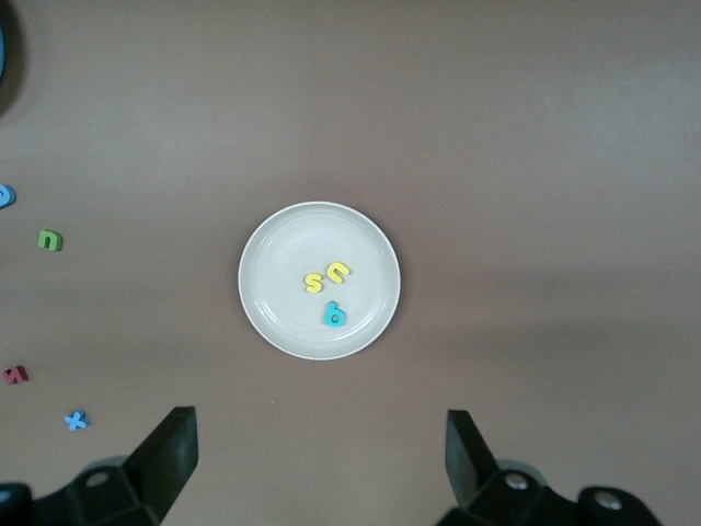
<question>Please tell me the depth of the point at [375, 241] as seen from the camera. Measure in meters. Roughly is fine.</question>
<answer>0.52 m</answer>
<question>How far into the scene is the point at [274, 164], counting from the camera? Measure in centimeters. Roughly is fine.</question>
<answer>52 cm</answer>
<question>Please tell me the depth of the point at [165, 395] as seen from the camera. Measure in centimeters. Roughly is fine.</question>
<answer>58 cm</answer>
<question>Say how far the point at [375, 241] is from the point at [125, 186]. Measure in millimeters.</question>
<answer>323 mm</answer>
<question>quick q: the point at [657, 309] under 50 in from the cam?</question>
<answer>Yes</answer>
